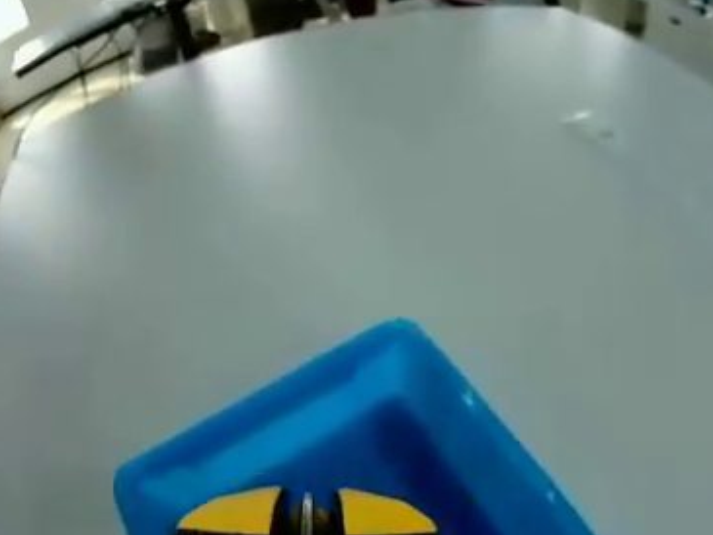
Need to know the nearer one: the blue container at pixel (456, 430) or the point at (424, 457).
blue container at pixel (456, 430)

From the camera's viewpoint, is the point at (325, 237) closer in than the point at (83, 192)? Reply YES or NO.
YES

Depth comparison between the point at (104, 295) and the point at (473, 22): which is farther?
point at (473, 22)

If I'm looking through this camera, how far away is the point at (504, 131)? (in cm) Leave out the unit.
34.7

Please determine how far apart the point at (104, 295) and the blue container at pixel (456, 430) are. (in cm) Leave out the unit.
22.8

